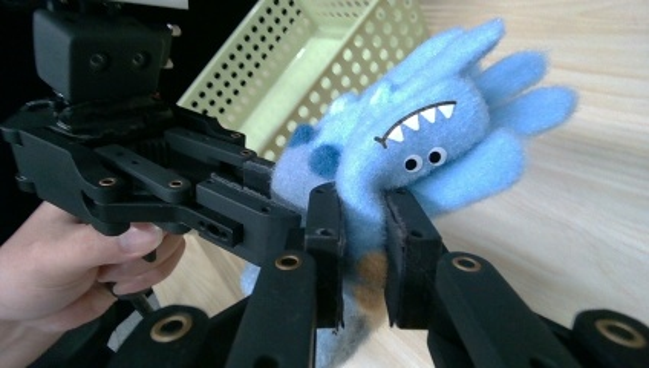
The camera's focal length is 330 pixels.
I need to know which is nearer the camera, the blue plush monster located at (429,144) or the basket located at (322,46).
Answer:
The blue plush monster.
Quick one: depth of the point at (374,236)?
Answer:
Roughly 3.6 inches.
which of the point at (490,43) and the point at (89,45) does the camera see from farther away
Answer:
The point at (89,45).
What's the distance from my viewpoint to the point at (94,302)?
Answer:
Roughly 7.2 inches.
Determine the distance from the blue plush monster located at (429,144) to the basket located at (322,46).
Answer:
Roughly 15.2 inches.
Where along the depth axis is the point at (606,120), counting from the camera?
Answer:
Roughly 8.1 inches.
